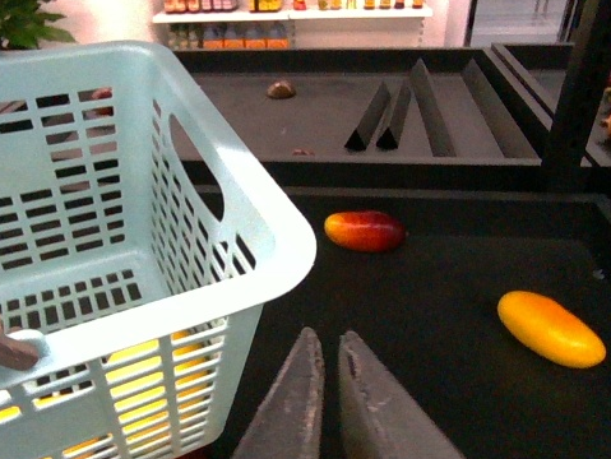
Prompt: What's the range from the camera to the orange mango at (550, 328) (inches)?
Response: Maybe 23.3 inches.

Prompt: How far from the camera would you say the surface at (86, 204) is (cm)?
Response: Close to 45.0 centimeters.

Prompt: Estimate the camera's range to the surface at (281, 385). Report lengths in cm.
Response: The camera is 8.1 centimeters from the surface at (281, 385).

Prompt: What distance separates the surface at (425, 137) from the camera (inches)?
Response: Depth: 45.6 inches.

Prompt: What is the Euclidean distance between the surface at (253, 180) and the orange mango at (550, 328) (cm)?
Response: Looks like 47.1 centimeters.

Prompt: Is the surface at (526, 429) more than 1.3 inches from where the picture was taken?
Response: yes

